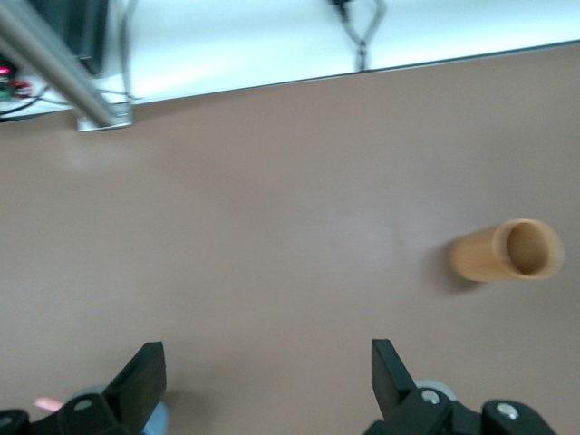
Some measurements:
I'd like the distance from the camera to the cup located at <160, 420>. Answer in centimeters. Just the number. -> 48.6
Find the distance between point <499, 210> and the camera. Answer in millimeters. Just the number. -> 594
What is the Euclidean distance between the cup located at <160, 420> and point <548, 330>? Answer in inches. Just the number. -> 24.1
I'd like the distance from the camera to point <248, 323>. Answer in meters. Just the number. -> 0.544
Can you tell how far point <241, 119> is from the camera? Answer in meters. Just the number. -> 0.603
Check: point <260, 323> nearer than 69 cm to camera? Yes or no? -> Yes
